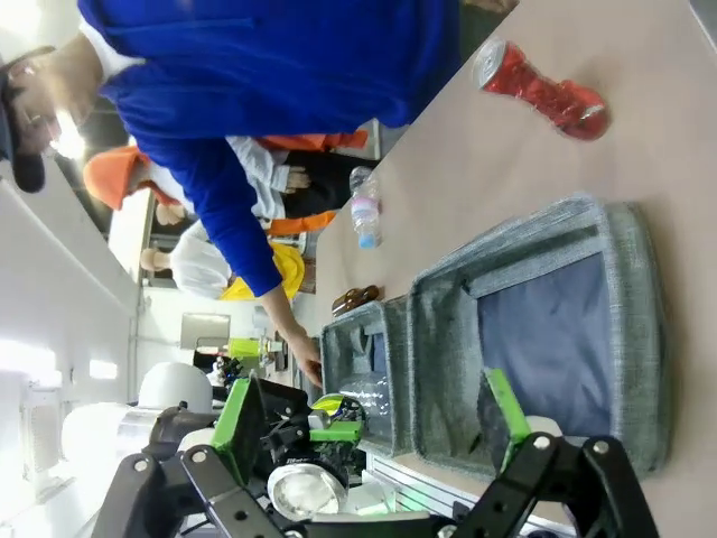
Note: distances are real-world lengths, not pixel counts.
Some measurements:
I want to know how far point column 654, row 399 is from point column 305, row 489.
Around 9.8 inches, point to point.
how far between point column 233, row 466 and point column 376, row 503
Roughly 39.7 inches.
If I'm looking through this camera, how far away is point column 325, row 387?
Its depth is about 29.8 inches.
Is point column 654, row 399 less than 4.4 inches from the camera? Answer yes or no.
No.
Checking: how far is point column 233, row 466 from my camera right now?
Estimated at 4.0 inches.
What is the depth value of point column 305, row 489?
Depth: 9.9 inches.
